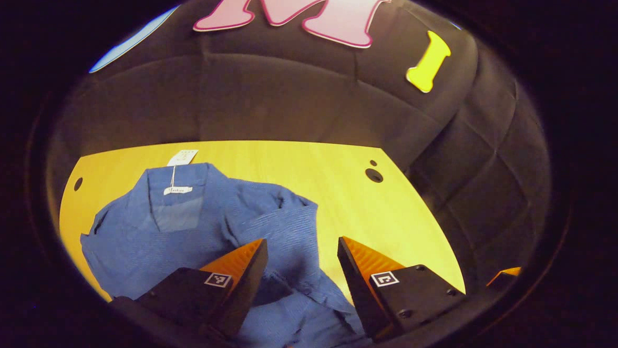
Q: From the camera, how far is the pale wooden table at [290, 163]? A rough figure will do.
A: Approx. 15 inches
Q: Less than 8 inches from the camera: is that where the spot at [332, 243] is?
A: Nope
Q: Where along the depth axis is the spot at [230, 65], counting from the camera? A rough figure will do.
A: Approx. 8 inches
Q: How far away does the spot at [410, 270] sit from the point where this was shot? A rough figure will do.
A: Approx. 3 inches
Q: From the pale wooden table at [290, 163], how far is the spot at [410, 270]? A rough figure will do.
A: Approx. 14 inches
Q: Relative to the camera, is the spot at [206, 126] nearer than the spot at [319, 111]?
A: Yep
Q: Between the spot at [230, 65] and the spot at [332, 243], what's the distance? A rough figure will do.
A: Approx. 16 inches
